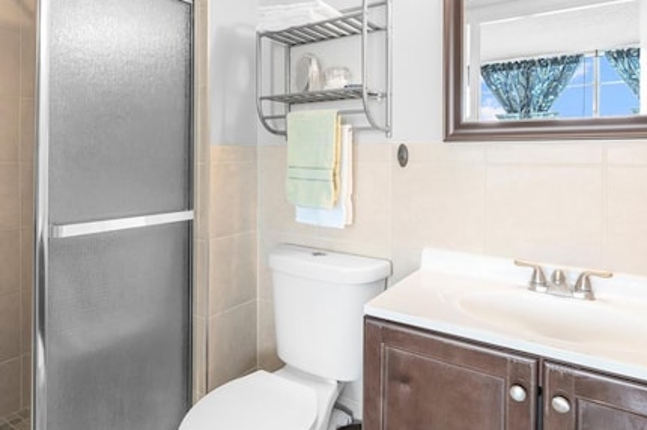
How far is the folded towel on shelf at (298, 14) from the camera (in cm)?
169.1
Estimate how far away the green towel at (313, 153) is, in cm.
170.5
